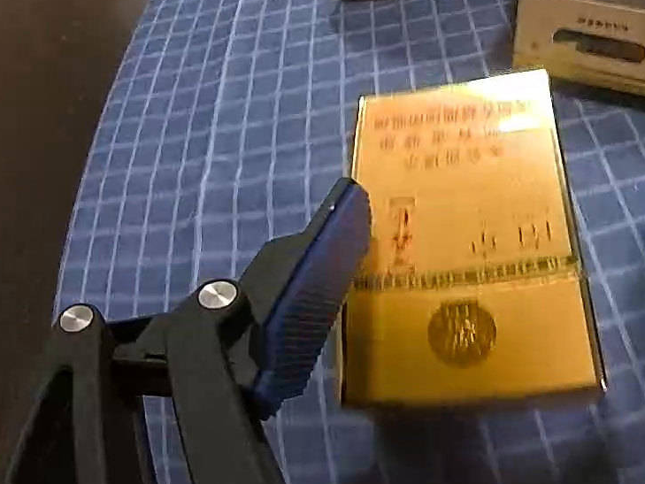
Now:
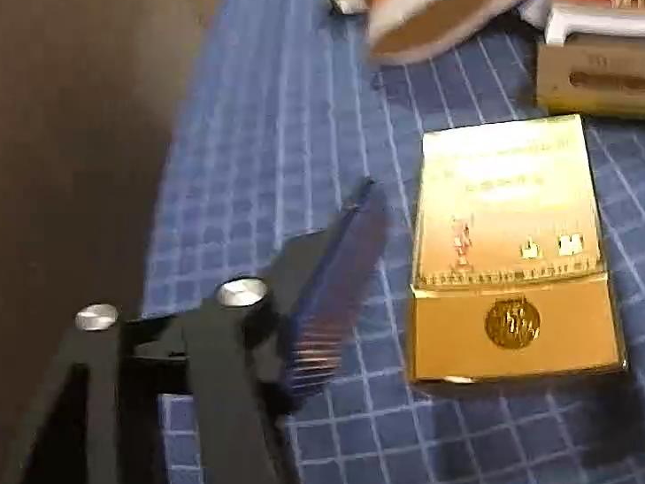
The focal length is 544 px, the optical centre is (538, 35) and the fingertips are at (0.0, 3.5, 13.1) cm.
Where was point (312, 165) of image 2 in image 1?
[251, 112]
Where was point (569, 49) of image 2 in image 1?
[557, 0]
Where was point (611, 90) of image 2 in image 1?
[603, 55]
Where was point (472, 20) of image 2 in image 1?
out of view
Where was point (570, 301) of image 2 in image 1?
[532, 309]
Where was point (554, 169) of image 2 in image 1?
[517, 146]
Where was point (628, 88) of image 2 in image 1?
[623, 55]
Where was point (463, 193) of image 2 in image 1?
[406, 166]
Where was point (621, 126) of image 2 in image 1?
[611, 99]
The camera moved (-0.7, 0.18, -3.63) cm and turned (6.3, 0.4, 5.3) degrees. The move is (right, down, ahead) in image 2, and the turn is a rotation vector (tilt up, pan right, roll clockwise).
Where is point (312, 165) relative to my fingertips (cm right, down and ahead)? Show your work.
Same point in image 1: (251, 112)
Lens distortion: too large to triangulate
Depth by eye ≈ 20.2 cm
Right of the camera ≈ -9.1 cm
Down from the camera ≈ 5.3 cm
Offset = (right, down, depth) - fingertips = (-9.1, 5.3, 20.2) - (0.0, 3.5, 13.1) = (-9.1, 1.8, 7.1) cm
Between the fingers? no
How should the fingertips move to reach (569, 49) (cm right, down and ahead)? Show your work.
Same point in image 1: (557, 0)
Lens distortion: small
With the camera's turn undone = (557, 0) rotated by (-6.3, -0.4, -5.3) degrees = (553, 58)
Parallax in x = 553 - 569 = -16 px
Pixels from centre = 553 - 538 = 15 px
Depth = (focal length * move right - pixels from centre * move ahead) / parallax = (544 * (-0.7) - 15 * (-3.63)) / (-16) = (-380.8 - (-54.45)) / (-16) = -326.35 / (-16) = 20.4 cm
Right of the camera = (x - centre x) * depth / focal length = (569 - 538) * 20.4 / 544 = 1.2 cm
Down from the camera = (y - centre y) * depth / focal length = (49 - 35) * 20.4 / 544 = 0.5 cm
Offset = (right, down, depth) - fingertips = (1.2, 0.5, 20.4) - (0.0, 3.5, 13.1) = (1.2, -3.0, 7.3) cm
Between the fingers? no
